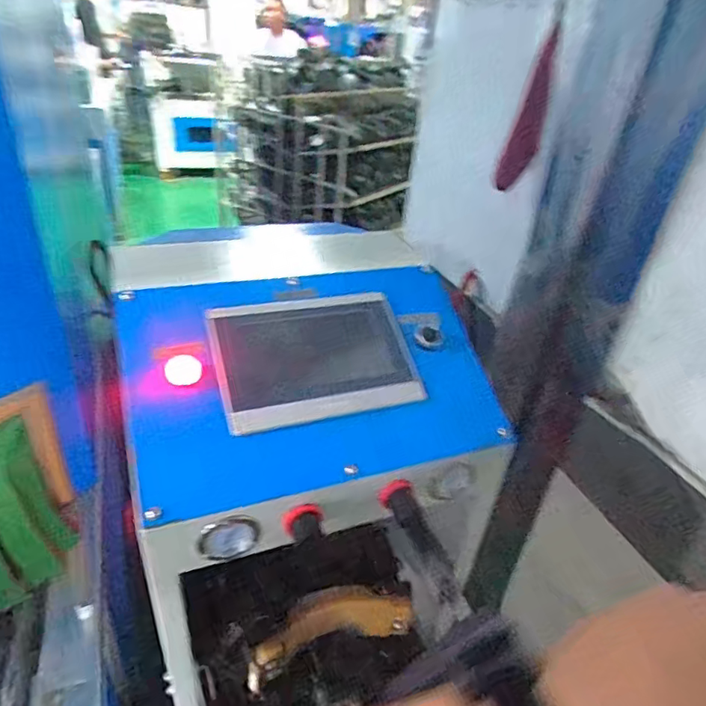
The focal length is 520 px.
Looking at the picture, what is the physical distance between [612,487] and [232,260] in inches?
43.46

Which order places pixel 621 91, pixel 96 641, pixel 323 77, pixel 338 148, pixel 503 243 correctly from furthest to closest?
1. pixel 323 77
2. pixel 338 148
3. pixel 503 243
4. pixel 621 91
5. pixel 96 641

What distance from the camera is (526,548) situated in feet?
4.387

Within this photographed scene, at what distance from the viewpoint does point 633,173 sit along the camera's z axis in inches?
36.89

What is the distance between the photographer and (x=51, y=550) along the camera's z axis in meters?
0.943

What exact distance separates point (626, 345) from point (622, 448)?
23.6cm

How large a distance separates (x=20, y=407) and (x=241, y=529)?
1.944ft

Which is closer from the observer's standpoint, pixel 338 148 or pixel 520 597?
pixel 520 597

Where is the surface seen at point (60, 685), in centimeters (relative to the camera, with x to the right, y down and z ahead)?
(-41.7, 47.5, 75.0)

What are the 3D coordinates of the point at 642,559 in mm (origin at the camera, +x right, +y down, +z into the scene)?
(566, 404, 1025)

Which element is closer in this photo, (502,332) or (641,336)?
(641,336)

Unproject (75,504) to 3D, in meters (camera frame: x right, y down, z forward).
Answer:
(-0.538, 0.294, 1.018)

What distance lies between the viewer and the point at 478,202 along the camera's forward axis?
1.365 meters

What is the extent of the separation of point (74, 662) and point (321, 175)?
174.3 centimetres

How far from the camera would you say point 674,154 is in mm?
842

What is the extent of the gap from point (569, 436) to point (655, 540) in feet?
0.818

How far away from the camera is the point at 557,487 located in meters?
1.213

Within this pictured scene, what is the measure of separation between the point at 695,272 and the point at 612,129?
30.5 cm

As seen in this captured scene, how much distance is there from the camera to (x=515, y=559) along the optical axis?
1366mm

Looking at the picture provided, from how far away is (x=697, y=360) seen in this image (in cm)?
96.7

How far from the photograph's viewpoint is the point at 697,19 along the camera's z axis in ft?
2.477

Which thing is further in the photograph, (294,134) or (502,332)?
(294,134)

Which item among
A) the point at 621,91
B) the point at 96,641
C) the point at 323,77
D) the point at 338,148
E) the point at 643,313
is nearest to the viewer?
the point at 96,641
